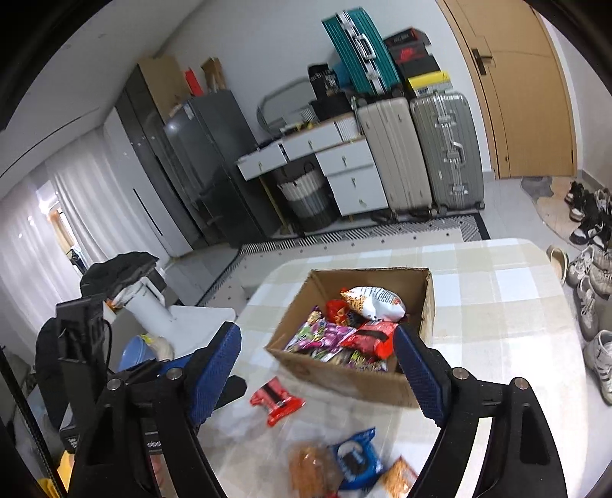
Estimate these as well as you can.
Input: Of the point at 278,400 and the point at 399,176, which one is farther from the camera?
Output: The point at 399,176
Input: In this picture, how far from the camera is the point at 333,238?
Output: 5.3 ft
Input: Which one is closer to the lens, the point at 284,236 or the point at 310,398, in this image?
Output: The point at 310,398
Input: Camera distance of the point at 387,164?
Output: 4.2 ft
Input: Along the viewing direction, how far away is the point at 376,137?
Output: 4.0 ft
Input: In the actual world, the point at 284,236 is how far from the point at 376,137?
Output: 3.6 ft
